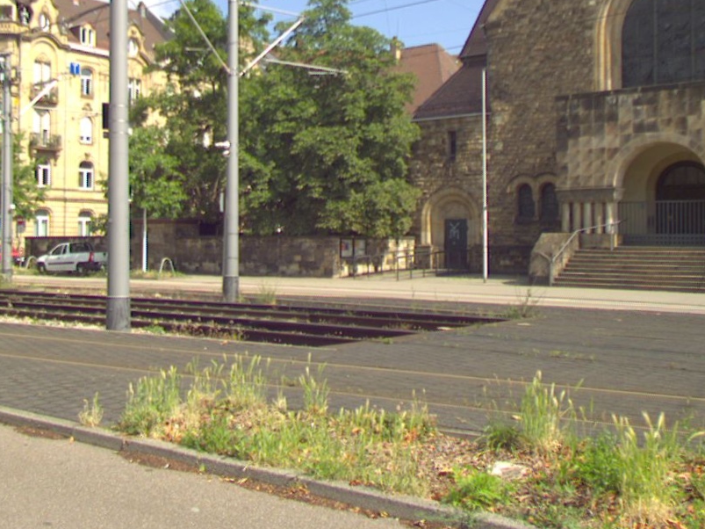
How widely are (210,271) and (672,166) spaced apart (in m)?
19.6

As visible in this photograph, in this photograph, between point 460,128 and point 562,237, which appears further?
point 460,128

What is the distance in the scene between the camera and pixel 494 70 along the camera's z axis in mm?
39008

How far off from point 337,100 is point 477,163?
711 cm

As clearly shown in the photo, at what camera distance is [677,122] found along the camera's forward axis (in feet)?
103

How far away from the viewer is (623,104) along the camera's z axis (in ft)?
106

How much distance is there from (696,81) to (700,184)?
4688mm

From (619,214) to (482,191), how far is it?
745 centimetres

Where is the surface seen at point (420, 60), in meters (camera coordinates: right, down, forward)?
(5.08, -15.20, 67.25)

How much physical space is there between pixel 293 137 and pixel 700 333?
2577cm

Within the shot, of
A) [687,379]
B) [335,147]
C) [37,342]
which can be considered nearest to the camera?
[687,379]

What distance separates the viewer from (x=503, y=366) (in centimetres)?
938

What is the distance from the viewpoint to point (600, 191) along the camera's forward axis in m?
33.0

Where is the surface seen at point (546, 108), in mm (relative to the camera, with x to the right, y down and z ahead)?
(7997, -6389, 37722)

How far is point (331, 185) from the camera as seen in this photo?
35.3 m

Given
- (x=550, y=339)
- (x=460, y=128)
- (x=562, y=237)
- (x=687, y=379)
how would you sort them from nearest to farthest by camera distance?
(x=687, y=379) → (x=550, y=339) → (x=562, y=237) → (x=460, y=128)

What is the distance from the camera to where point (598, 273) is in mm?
31364

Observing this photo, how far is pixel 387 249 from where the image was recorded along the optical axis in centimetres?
3942

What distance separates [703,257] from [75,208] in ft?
157

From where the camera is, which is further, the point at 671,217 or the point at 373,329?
the point at 671,217

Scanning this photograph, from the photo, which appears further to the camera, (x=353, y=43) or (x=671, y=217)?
(x=353, y=43)

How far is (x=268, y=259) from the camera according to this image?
37923 mm

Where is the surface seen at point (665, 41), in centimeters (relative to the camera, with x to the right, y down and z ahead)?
(1213, -854, 3579)
